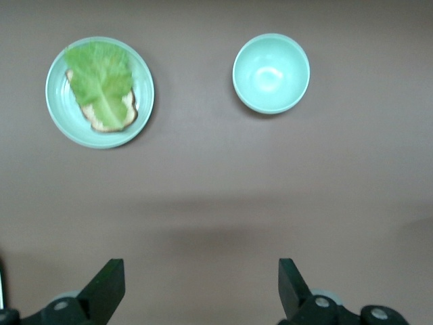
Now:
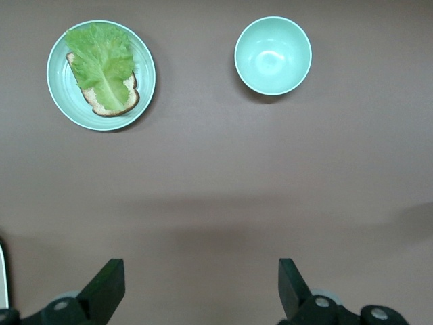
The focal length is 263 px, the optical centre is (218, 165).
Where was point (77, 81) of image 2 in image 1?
[76, 98]
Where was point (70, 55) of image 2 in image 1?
[69, 72]
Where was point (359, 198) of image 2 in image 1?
[358, 214]
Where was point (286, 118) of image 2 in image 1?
[284, 134]
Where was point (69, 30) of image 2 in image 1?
[68, 47]
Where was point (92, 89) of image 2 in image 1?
[91, 106]
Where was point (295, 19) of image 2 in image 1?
[293, 36]
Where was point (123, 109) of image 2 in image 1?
[121, 126]
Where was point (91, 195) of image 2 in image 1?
[89, 211]
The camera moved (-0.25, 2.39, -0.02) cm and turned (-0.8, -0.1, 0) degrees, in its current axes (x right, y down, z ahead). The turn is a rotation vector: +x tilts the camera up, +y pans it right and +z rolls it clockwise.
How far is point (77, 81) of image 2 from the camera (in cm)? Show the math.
In image 1: (76, 98)
Lens distortion: small
With the camera's turn undone = (76, 98) rotated by (0.8, 0.1, 0) degrees = (76, 94)
Disparity in y = 94 - 81 = 13 px
Pixels from centre = 94 - 165 = -71 px
Depth = (focal length * move down - pixels from centre * move ahead) / disparity = (263 * 2.39 - (-71) * (-0.02)) / 13 = (628.57 - 1.42) / 13 = 627.15 / 13 = 48.2 cm
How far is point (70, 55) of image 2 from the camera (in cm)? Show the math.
In image 1: (69, 72)
Lens distortion: small
With the camera's turn undone = (69, 72) rotated by (0.8, 0.1, 0) degrees = (69, 68)
Disparity in y = 68 - 55 = 13 px
Pixels from centre = 68 - 165 = -97 px
Depth = (focal length * move down - pixels from centre * move ahead) / disparity = (263 * 2.39 - (-97) * (-0.02)) / 13 = (628.57 - 1.94) / 13 = 626.63 / 13 = 48.2 cm
